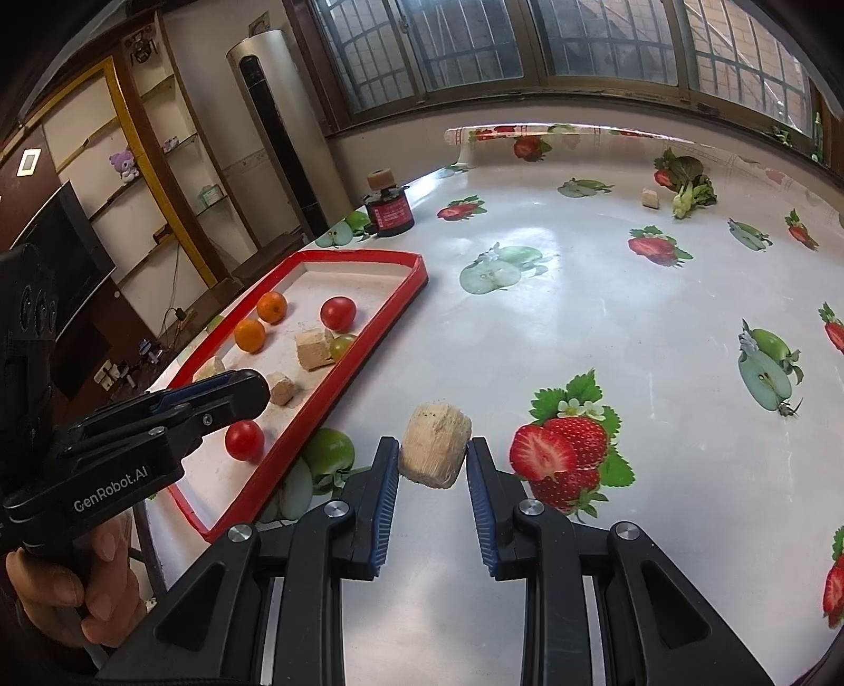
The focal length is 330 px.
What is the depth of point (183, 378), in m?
0.28
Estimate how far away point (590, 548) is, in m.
0.07
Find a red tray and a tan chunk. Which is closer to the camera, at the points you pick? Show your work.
Red tray: at (262, 482), depth ≈ 17.9 cm
Tan chunk: at (438, 432), depth ≈ 11.8 cm
Depths: 11.8 < 17.9
Closer: tan chunk
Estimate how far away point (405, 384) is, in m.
0.23
